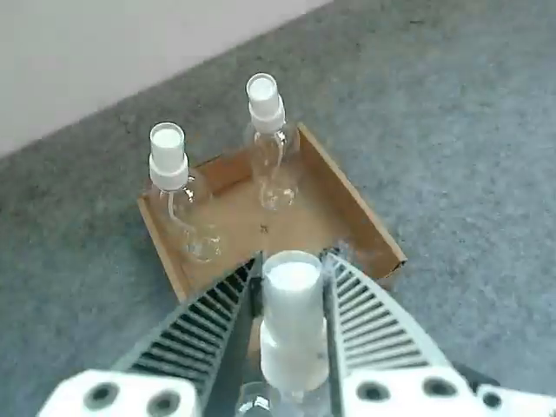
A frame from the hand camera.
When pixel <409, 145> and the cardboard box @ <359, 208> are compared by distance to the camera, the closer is the cardboard box @ <359, 208>.
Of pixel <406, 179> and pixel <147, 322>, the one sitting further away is pixel <406, 179>.
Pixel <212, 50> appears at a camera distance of 17.8 in.
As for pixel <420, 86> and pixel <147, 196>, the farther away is pixel <420, 86>.
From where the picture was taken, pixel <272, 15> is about 18.4 in away.
